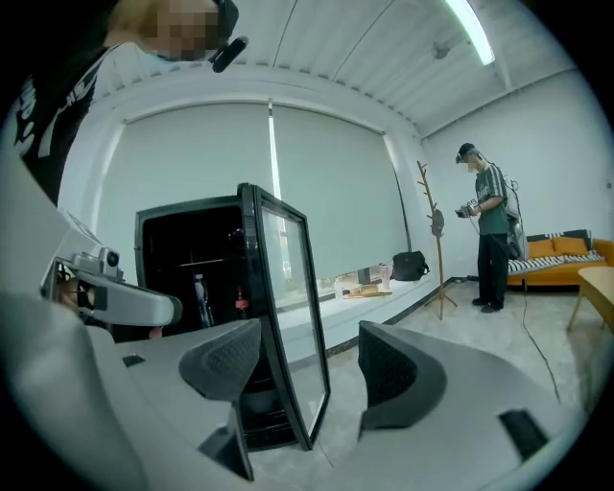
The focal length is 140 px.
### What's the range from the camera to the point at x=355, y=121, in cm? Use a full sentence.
From where the picture was taken, the point at x=355, y=121 is about 161.5 cm away.

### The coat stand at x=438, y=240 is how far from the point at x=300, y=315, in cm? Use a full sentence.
A string stretched from the point at x=300, y=315 to the coat stand at x=438, y=240 would measure 164.7 cm.

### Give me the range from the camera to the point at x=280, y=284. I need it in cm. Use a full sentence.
In this image, the depth of the point at x=280, y=284 is roughly 46.3 cm.

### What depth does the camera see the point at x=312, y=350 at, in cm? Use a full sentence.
Along the camera's viewing axis, the point at x=312, y=350 is 57.9 cm out.

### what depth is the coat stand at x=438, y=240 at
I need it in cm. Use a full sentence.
The range from the camera to the coat stand at x=438, y=240 is 125.7 cm.

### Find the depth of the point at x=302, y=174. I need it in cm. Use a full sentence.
From the viewpoint of this photo, the point at x=302, y=174 is 127.9 cm away.

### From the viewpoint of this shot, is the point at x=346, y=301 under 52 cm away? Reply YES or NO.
NO

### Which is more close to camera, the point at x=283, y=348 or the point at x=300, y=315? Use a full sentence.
In the comparison between the point at x=283, y=348 and the point at x=300, y=315, the closer to the camera is the point at x=283, y=348.

